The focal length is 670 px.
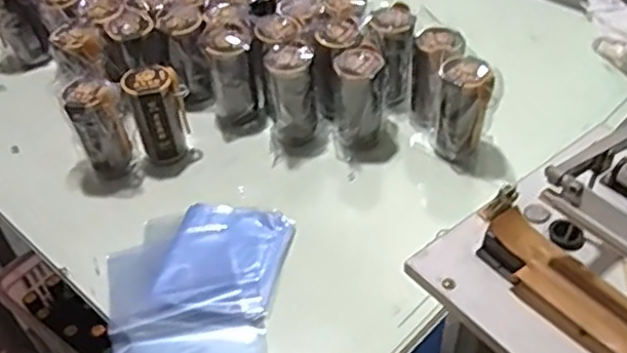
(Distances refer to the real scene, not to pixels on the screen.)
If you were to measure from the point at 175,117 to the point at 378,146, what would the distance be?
0.295 metres

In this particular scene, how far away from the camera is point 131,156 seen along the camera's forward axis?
96.9 centimetres

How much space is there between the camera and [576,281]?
58.0 centimetres

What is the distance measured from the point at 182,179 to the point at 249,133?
135 millimetres

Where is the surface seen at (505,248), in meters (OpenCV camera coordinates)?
(0.177, 0.067, 0.612)

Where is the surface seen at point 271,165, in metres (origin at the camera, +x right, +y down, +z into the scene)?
(-0.060, -0.015, 0.958)

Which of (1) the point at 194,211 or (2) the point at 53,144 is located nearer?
(1) the point at 194,211

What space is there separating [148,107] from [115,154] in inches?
3.32

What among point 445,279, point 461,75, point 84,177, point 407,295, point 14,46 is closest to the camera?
point 445,279

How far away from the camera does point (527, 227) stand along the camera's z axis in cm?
60.8

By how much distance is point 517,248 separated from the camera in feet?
1.982

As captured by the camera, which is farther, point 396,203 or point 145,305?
point 396,203

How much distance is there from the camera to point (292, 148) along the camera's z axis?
0.980 m

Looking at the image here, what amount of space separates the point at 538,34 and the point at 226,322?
28.81 inches

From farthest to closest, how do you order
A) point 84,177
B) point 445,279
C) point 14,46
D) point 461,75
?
point 14,46, point 84,177, point 461,75, point 445,279

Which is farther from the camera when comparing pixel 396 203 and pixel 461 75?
pixel 396 203

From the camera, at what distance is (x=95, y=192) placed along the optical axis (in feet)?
3.110

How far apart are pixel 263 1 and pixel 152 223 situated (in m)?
0.382

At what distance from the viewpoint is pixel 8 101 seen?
111.3 centimetres

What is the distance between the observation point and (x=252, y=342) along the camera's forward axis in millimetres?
730

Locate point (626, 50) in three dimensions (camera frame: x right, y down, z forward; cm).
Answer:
(48.2, -19.3, 103.9)

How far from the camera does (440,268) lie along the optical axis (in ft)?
2.045

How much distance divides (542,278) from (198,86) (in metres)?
0.654
